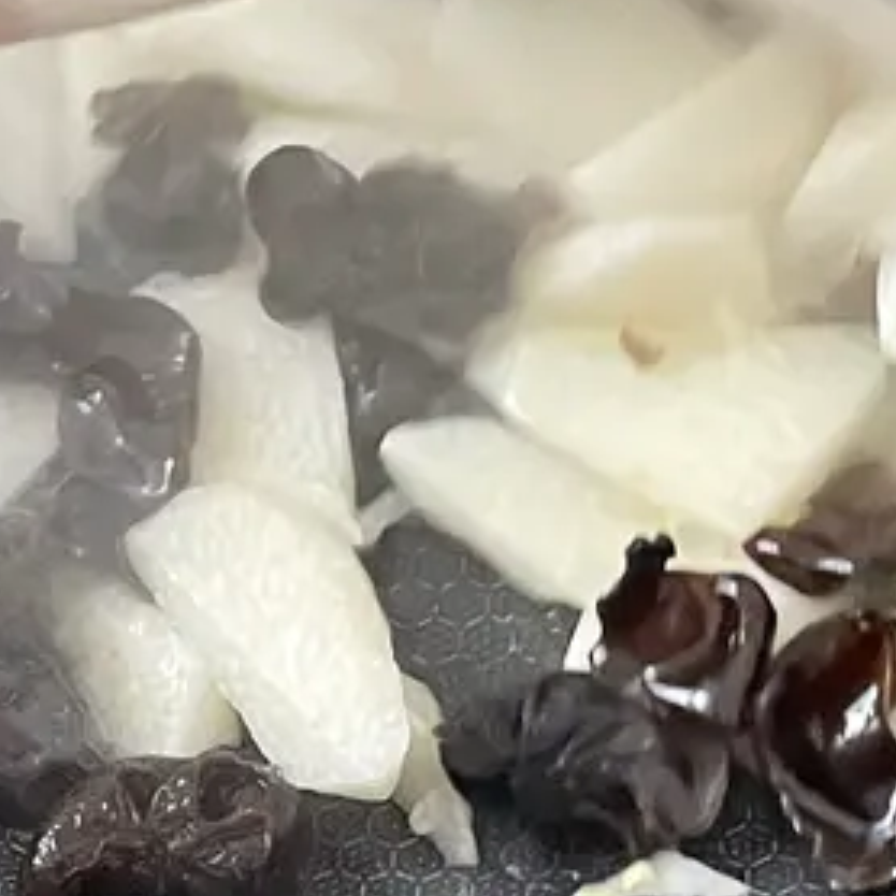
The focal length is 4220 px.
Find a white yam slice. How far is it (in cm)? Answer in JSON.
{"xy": [694, 414], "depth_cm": 62.4}
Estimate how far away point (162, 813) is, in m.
0.572
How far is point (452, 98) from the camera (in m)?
0.665
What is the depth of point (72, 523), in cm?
62.0
